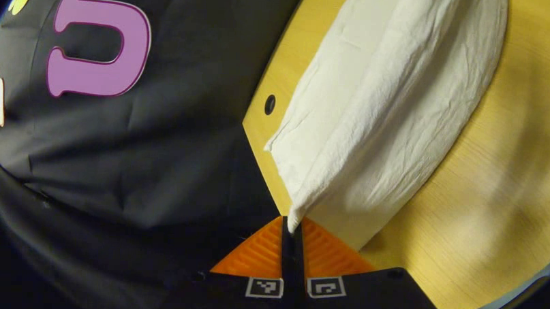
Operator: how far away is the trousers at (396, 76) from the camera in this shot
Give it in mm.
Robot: 107mm.
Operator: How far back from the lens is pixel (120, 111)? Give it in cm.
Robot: 45.2cm.
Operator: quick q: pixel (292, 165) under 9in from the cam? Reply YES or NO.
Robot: NO.
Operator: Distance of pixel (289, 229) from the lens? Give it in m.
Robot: 0.127m.
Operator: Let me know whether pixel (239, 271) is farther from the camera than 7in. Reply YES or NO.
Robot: NO.
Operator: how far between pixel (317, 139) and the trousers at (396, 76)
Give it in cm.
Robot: 23.8cm.
